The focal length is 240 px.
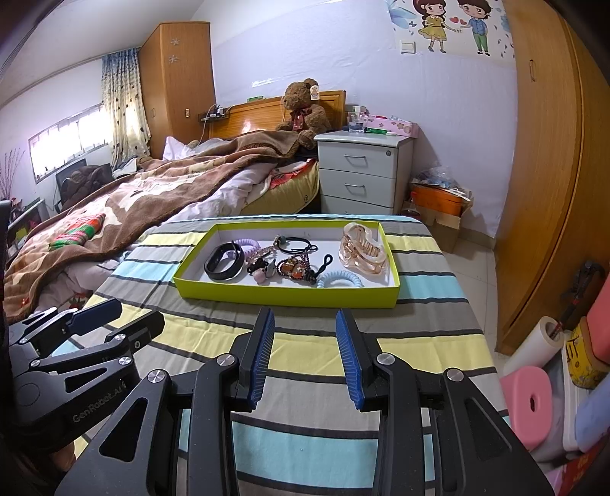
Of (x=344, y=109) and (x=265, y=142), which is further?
(x=344, y=109)

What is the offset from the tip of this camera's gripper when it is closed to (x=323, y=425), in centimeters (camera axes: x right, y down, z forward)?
(1.5, 10.2, 2.7)

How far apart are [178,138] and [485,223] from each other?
8.451ft

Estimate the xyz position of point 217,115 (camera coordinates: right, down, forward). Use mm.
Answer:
(-794, -1299, 1772)

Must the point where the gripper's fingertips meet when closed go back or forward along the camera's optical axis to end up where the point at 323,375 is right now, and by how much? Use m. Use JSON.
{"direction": "forward", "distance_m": 0.066}

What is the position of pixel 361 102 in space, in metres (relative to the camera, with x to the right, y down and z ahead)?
(0.369, -0.973, 1.227)

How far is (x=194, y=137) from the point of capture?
192.3 cm

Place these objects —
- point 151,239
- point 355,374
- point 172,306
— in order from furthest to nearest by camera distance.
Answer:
point 151,239
point 172,306
point 355,374

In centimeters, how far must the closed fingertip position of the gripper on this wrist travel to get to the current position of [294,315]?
13.3

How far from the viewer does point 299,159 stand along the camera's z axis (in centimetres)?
119.0

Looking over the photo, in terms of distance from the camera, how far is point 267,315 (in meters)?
0.111

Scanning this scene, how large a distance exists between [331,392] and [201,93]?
101.33 inches

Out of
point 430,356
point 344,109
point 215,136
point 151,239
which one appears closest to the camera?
point 430,356

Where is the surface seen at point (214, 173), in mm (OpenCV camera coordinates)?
(-420, -390, 1005)

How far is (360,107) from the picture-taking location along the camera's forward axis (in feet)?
3.984

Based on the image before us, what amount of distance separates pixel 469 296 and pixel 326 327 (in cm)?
97.8

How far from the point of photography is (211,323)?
0.252 meters

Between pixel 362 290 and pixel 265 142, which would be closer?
pixel 362 290

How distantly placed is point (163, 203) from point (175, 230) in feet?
1.201

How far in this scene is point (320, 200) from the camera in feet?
4.091

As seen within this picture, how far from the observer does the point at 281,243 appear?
0.376m

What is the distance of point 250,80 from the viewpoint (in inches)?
62.61

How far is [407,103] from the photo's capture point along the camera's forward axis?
106.8 cm

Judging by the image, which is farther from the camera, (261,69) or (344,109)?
(261,69)

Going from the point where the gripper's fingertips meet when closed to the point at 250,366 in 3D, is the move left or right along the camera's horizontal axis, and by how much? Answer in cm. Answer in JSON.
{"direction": "left", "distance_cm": 2.0}

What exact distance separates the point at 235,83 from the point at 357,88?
1.224 metres

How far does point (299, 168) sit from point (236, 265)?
0.925 m
